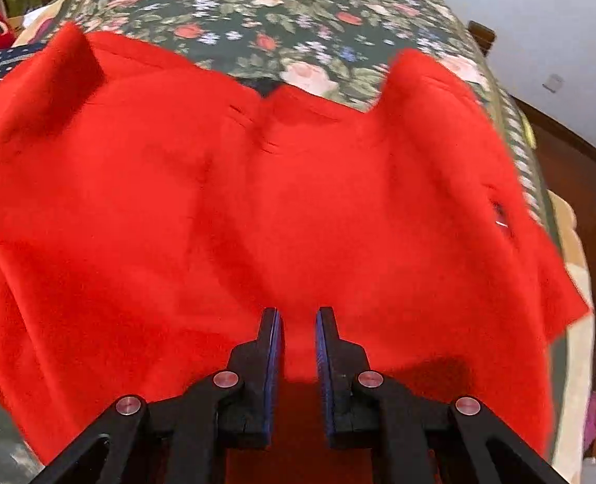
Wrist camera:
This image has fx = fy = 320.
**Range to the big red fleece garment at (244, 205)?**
13cm

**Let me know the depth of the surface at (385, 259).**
13cm

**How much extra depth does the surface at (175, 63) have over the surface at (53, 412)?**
10cm

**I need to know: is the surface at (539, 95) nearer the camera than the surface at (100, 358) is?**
no

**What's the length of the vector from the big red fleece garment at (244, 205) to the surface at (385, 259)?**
6cm

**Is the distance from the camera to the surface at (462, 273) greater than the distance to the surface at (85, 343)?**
yes

